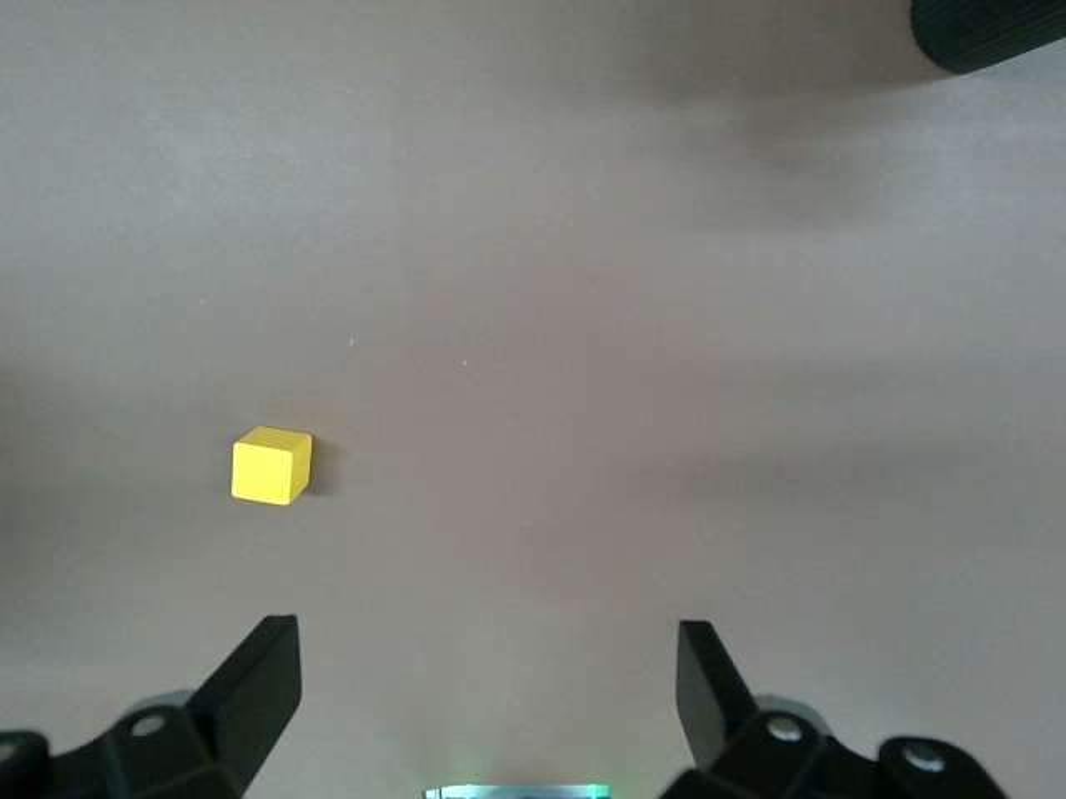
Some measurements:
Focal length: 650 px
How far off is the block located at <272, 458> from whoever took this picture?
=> 20.8 in
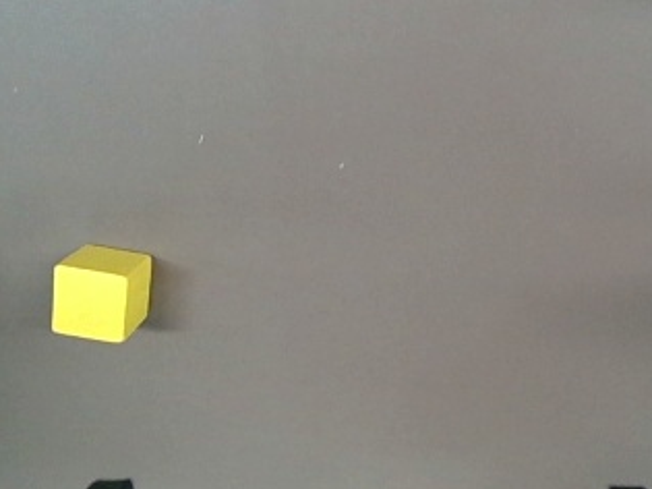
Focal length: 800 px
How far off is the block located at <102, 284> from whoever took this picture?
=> 20.8 in
